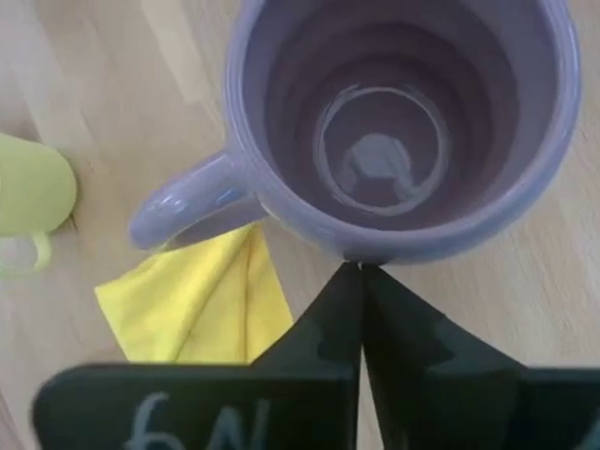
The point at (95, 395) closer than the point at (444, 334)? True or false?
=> True.
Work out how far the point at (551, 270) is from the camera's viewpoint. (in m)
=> Around 0.180 m.
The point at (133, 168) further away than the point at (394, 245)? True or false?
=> True.
